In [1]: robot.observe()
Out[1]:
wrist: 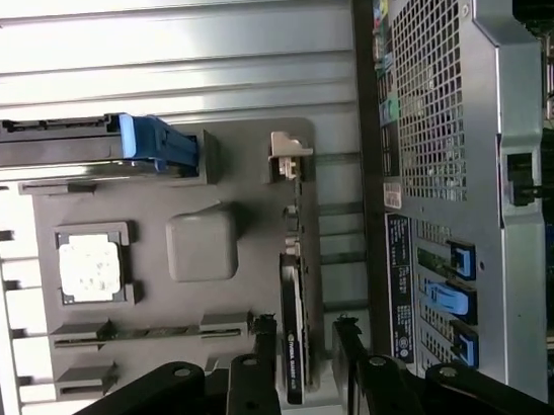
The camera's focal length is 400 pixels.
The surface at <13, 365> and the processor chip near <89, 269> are 11.4 cm apart.
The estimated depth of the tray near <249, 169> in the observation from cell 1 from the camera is 30.6 cm.
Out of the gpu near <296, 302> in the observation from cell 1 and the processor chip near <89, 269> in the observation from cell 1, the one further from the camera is the processor chip.
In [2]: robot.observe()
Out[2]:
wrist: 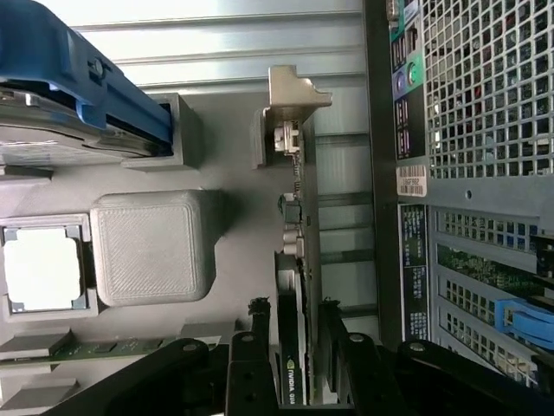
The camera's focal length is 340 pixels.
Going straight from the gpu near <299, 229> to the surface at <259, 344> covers 6.1 cm.
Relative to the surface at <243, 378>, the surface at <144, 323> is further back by 14.2 cm.
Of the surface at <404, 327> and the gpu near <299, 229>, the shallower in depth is the gpu near <299, 229>.
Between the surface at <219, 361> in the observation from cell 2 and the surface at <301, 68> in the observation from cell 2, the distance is 18.7 cm.
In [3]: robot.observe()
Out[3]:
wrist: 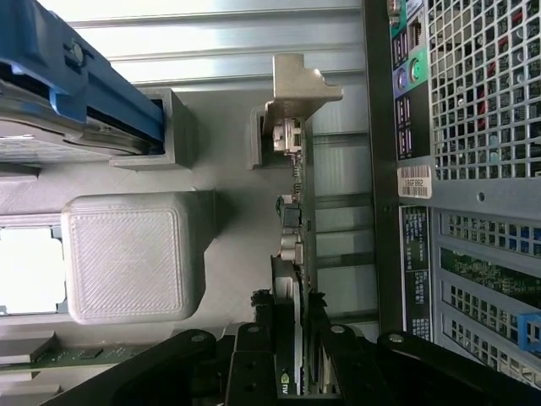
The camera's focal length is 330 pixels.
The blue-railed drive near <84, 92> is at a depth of 9.0 cm.
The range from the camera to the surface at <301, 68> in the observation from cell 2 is 22.2 cm.
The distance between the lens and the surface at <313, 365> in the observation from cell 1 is 28.1 cm.
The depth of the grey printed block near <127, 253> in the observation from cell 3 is 6.9 cm.
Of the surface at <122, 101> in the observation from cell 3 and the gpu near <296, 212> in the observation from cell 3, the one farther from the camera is the gpu near <296, 212> in the observation from cell 3.
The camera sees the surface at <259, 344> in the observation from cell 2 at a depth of 10.3 cm.
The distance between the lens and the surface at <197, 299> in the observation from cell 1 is 31.1 cm.
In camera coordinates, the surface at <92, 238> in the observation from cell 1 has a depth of 29.4 cm.
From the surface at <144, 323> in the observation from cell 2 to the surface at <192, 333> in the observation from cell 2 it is 3.7 cm.
